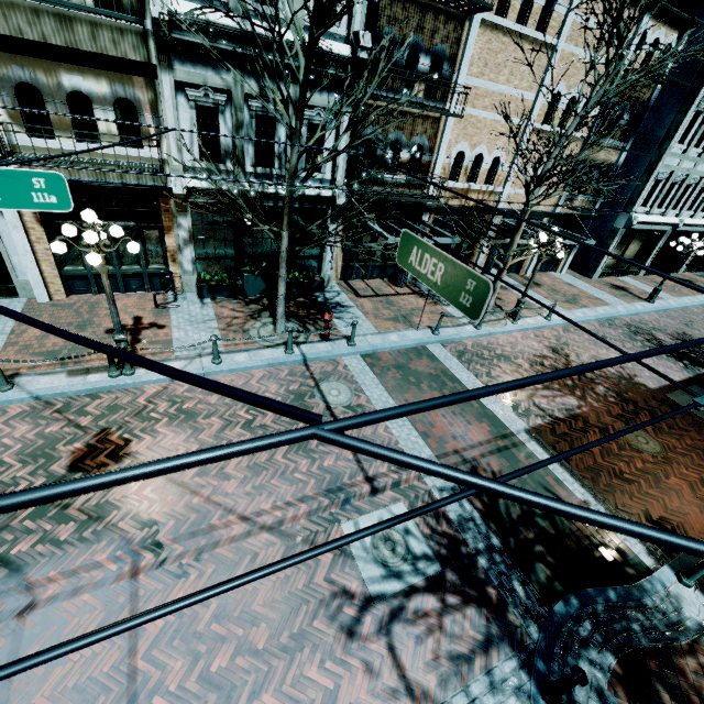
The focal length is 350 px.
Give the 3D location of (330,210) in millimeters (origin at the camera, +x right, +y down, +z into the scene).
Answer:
(-764, -5032, 12531)

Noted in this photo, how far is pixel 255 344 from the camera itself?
1035 centimetres

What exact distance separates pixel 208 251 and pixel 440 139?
941 cm

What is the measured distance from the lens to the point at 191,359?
9.35m

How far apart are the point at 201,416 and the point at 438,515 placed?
5.50 meters

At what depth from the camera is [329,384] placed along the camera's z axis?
9.57 m

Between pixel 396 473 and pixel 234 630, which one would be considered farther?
pixel 396 473

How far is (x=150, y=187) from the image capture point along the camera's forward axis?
9938 millimetres

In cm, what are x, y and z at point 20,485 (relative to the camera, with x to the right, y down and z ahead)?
(-576, 232, 611)

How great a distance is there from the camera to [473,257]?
17359mm

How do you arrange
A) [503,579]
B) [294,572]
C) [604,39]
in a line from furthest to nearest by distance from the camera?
[604,39], [503,579], [294,572]

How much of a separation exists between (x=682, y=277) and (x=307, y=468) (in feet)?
100

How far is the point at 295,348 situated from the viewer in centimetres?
1049

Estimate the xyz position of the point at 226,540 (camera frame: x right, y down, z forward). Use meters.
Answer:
(-2.11, 3.16, 5.89)

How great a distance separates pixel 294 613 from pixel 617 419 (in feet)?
33.4

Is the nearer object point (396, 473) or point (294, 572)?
point (294, 572)

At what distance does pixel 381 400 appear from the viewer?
368 inches

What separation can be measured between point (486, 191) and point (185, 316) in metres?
13.3

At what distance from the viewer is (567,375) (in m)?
1.06

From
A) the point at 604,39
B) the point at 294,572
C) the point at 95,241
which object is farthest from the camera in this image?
the point at 604,39

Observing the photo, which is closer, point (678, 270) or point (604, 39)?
point (604, 39)

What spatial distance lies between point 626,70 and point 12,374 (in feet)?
76.0

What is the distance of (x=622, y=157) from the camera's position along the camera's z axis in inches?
688
